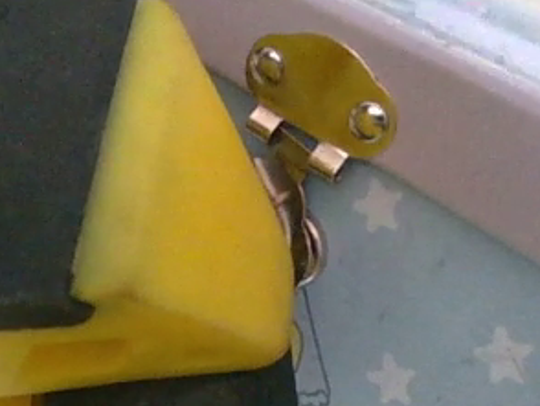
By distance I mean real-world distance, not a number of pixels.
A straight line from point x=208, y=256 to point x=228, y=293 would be 0.5 centimeters long.
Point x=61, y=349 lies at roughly 5.9 centimeters from the camera.
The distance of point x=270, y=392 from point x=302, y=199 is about 3.3 centimeters.
